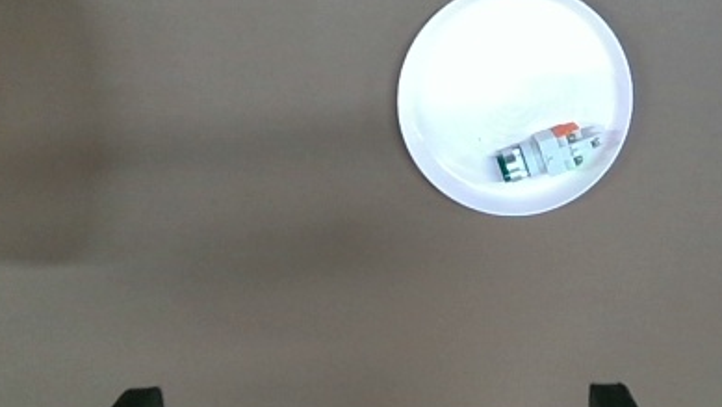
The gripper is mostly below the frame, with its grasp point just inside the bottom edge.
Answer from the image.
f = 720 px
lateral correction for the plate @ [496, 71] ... Right.
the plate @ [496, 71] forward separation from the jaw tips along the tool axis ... 42 cm.
